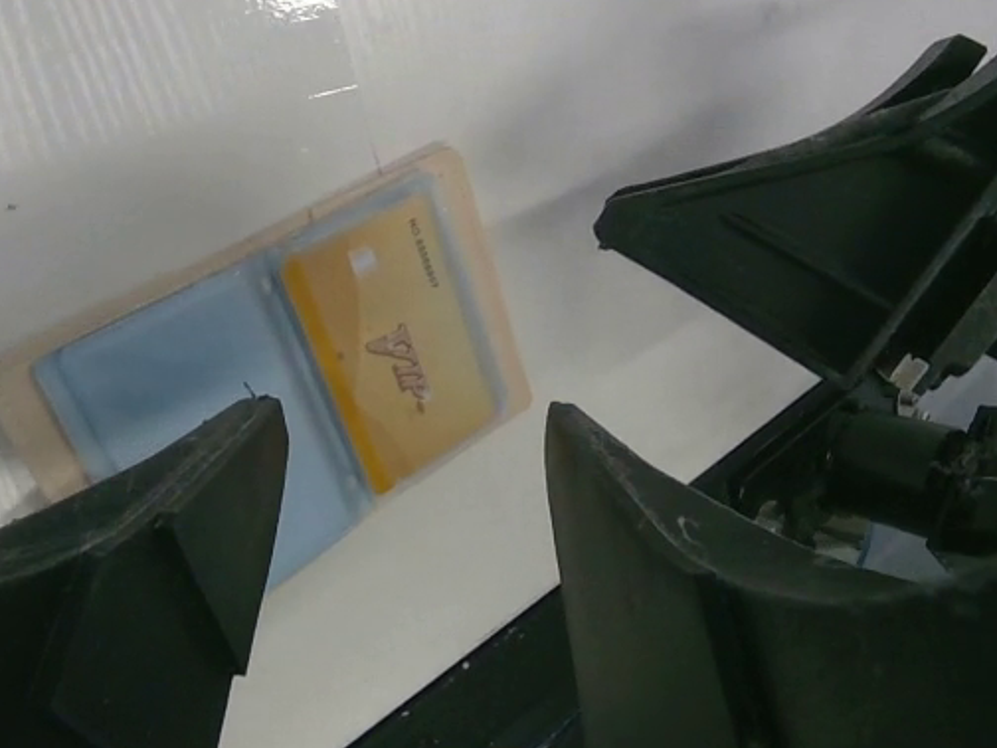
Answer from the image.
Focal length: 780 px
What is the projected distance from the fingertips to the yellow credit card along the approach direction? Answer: Approximately 8.2 cm.
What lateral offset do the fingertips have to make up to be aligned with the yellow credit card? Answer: Left 1.7 cm.
